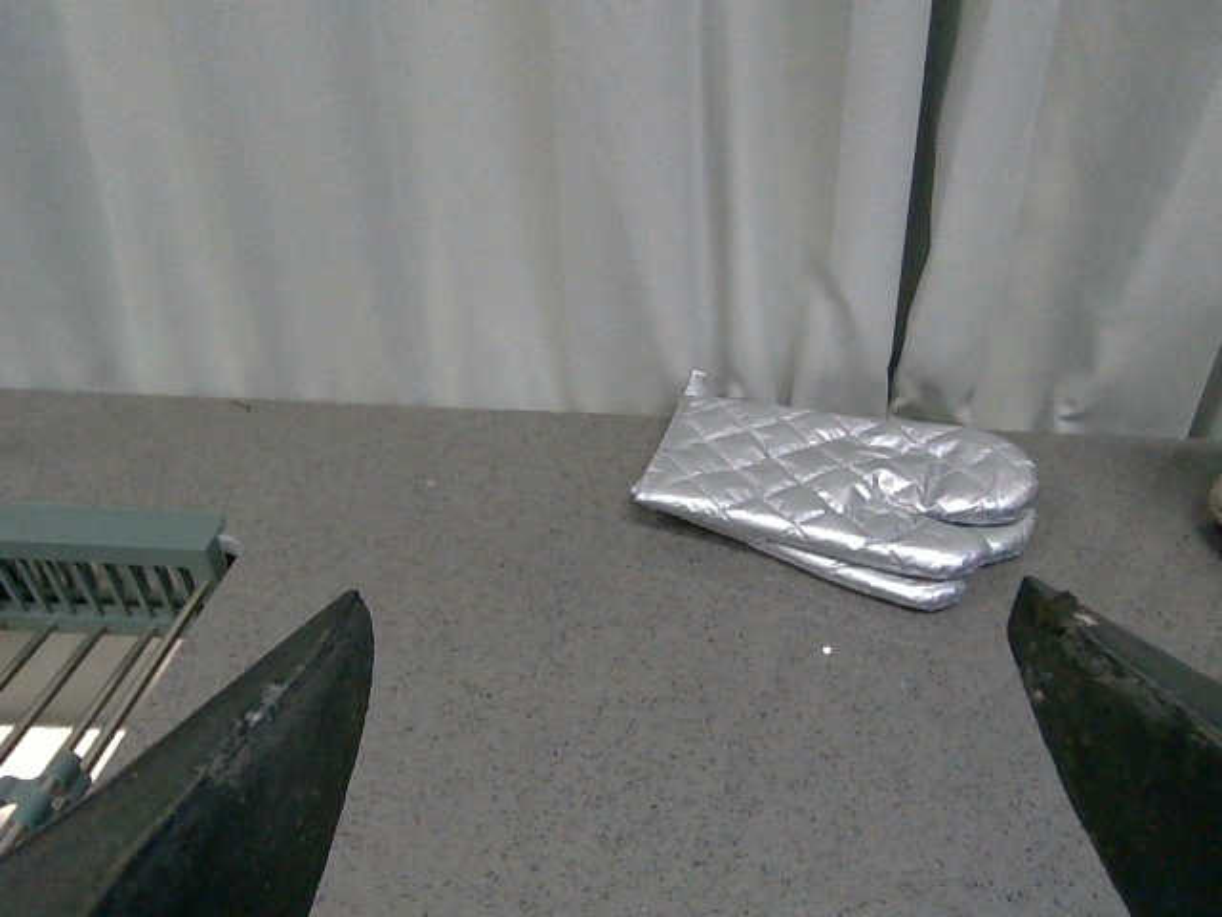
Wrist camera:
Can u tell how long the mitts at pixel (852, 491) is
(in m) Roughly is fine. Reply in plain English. End to end, the mitts at pixel (852, 491) spans about 0.25 metres.
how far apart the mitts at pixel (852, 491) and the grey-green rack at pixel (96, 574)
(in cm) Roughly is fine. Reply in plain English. The mitts at pixel (852, 491) and the grey-green rack at pixel (96, 574) are 50 centimetres apart.
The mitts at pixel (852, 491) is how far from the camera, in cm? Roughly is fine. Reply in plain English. In this image, the depth of the mitts at pixel (852, 491) is roughly 51 centimetres.
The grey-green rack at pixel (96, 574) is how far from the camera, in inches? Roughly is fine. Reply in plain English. In camera coordinates, the grey-green rack at pixel (96, 574) has a depth of 19 inches.
